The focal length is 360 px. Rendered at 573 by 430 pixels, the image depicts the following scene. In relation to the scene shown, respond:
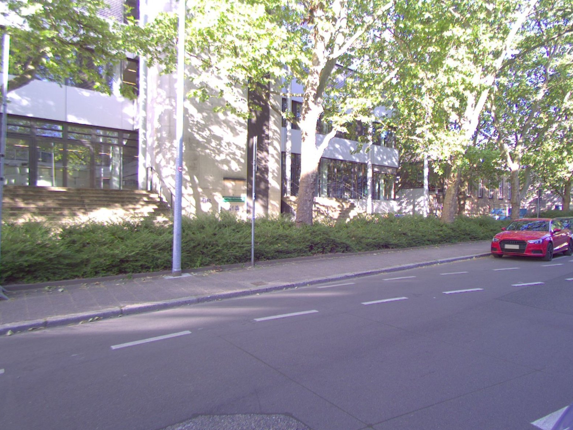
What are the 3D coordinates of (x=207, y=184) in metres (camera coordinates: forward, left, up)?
(17.37, 3.72, 1.40)

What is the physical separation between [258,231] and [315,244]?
1.84m

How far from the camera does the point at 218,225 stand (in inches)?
402

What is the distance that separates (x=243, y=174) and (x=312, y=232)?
8.31 meters

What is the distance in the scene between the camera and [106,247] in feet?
26.0

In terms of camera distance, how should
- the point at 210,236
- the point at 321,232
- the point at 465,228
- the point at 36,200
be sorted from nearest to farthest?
the point at 210,236
the point at 321,232
the point at 36,200
the point at 465,228

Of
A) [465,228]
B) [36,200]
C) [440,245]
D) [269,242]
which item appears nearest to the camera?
[269,242]

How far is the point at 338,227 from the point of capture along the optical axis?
1371 cm

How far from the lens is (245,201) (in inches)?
732

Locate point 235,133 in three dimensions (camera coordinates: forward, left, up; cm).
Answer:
(1817, 253, 391)

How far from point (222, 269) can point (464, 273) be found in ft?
19.8

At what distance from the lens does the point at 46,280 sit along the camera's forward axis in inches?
272

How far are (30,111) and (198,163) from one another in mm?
8060

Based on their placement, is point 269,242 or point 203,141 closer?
point 269,242

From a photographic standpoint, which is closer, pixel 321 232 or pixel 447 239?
pixel 321 232

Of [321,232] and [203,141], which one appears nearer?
[321,232]

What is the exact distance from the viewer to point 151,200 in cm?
1560

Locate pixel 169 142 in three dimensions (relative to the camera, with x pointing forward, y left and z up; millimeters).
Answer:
(16722, 5314, 3164)

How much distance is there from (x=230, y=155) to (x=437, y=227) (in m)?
10.2

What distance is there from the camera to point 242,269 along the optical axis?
8882 mm

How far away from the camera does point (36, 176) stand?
1765cm

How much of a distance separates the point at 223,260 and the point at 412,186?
3829cm

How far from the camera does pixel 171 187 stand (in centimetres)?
1675
